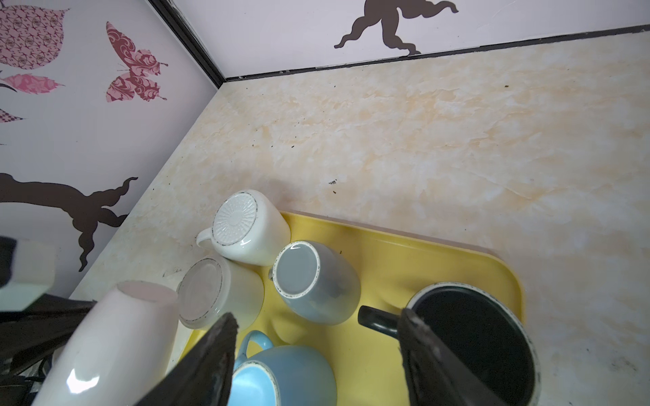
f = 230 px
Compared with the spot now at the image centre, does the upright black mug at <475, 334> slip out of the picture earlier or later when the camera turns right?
later

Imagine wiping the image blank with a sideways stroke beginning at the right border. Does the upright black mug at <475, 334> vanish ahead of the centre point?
yes

